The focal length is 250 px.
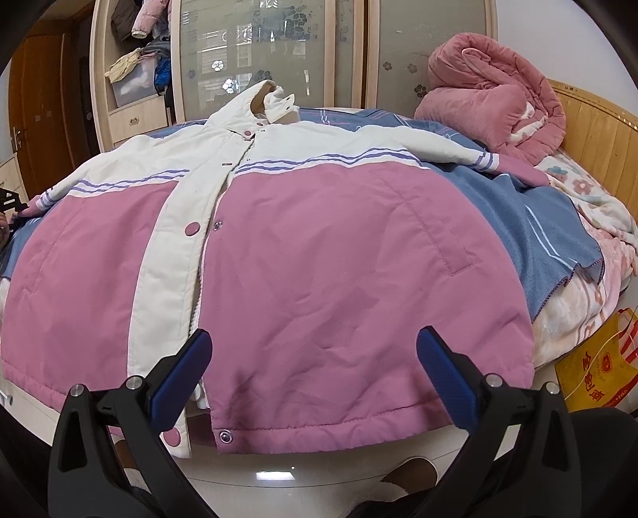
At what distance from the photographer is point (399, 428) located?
0.117 m

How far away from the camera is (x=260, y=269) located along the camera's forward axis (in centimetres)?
16.9

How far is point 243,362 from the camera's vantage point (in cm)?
14.1

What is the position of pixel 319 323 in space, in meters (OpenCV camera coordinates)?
(0.003, 0.040, 0.151)

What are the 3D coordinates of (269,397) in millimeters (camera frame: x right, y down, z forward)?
(-29, 85, 134)

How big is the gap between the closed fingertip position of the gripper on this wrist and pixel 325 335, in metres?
0.022

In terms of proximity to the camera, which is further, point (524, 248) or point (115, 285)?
point (524, 248)

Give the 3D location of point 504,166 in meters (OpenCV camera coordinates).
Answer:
(0.379, -0.188, 0.355)

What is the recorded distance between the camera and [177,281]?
0.165m

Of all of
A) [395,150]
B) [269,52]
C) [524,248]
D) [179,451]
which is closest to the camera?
[179,451]

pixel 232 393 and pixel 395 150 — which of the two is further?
pixel 395 150

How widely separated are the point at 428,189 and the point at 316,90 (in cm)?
111.3

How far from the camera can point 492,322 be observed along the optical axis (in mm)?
138

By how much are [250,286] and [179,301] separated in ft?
0.183

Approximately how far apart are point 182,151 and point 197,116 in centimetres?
92.7

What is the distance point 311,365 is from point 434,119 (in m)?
1.017

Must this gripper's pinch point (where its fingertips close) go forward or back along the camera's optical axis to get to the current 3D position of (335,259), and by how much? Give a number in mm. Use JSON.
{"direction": "forward", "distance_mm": 42}

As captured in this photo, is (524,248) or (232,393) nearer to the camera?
(232,393)

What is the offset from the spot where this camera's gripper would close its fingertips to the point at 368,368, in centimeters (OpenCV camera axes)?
(3.2, 3.1, 1.0)

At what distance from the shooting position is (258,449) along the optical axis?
4.81 inches

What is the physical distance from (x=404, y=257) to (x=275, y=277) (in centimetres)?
9.4

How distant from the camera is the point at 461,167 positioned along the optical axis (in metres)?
0.330

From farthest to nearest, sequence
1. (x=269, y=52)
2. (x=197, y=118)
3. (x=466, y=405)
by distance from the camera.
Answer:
(x=197, y=118), (x=269, y=52), (x=466, y=405)

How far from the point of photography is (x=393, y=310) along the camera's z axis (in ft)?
0.503

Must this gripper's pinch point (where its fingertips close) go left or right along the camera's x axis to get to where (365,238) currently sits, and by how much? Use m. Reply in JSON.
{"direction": "right", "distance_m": 0.037}

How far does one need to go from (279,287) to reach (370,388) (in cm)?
8.8

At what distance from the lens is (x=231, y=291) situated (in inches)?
6.35
